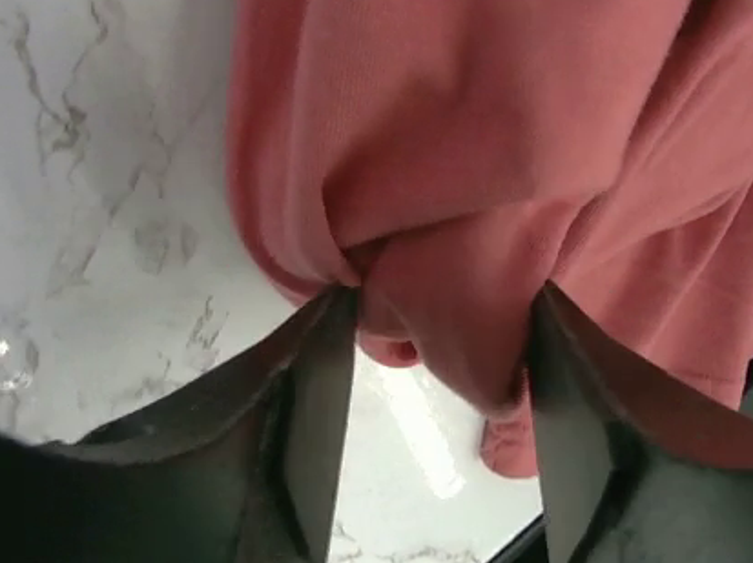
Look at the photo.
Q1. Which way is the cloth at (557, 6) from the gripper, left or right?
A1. right

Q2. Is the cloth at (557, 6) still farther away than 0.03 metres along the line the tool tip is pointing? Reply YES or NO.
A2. NO

